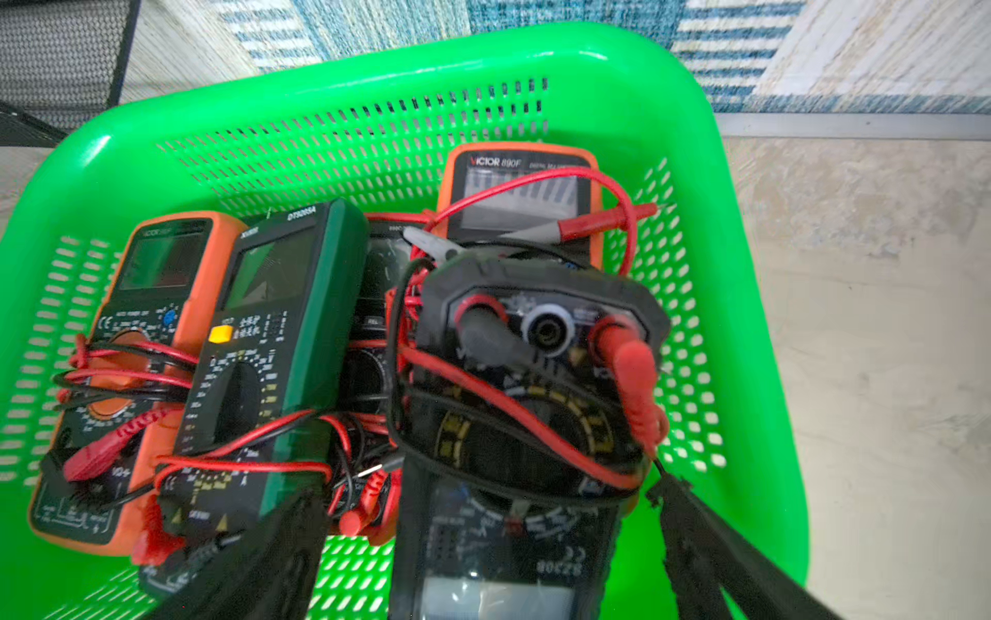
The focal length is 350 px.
1. what move, relative to the hand itself, reaches the basket @ 742,269
Report lengths in centimetres. Number only. Positive means right and down and forward.
(9.6, -4.1, 6.3)
2. what sideways move puts the gripper in line with the black multimeter @ 506,447 in centimetres? Number only. Use signs: + is right.
0.4
3. remaining fingertip advance to the black multimeter @ 506,447 in centimetres? Number only.
0.5
